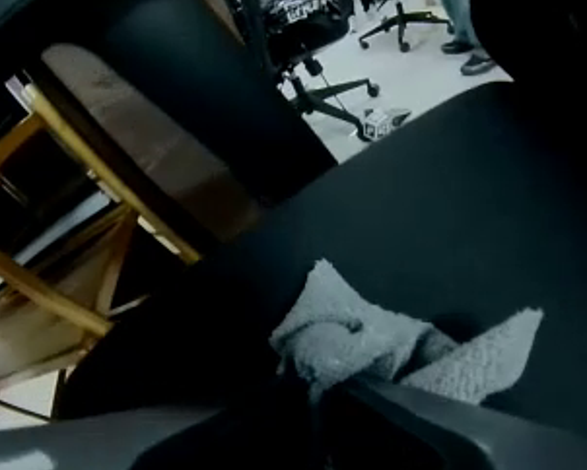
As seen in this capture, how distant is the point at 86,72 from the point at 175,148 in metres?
0.20

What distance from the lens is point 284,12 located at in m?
0.86

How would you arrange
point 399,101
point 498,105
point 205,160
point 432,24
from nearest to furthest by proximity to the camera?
point 498,105
point 205,160
point 399,101
point 432,24

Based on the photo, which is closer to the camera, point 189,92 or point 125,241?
point 189,92

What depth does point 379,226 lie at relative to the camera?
0.471 ft

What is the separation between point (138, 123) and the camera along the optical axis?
18.30 inches

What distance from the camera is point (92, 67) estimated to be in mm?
384

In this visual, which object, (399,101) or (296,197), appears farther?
(399,101)

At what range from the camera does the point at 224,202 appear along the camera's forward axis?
63.8 centimetres

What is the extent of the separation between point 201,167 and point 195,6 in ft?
1.50

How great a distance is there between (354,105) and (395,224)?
144.4cm

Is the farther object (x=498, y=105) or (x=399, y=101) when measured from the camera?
(x=399, y=101)

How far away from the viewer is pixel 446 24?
5.256ft

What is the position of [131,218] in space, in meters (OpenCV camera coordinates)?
(-0.283, -0.028, 0.485)

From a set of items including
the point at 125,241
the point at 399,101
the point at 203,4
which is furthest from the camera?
the point at 399,101

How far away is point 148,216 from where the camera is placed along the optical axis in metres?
0.51

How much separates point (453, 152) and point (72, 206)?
677 mm

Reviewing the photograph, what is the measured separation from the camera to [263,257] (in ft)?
0.52

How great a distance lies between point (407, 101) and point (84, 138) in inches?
50.99

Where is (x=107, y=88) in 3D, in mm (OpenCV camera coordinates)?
(-306, -235, 413)

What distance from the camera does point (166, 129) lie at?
1.632 feet

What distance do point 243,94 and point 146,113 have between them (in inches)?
15.68

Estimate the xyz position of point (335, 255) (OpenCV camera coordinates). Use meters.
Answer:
(0.020, 0.010, 0.143)
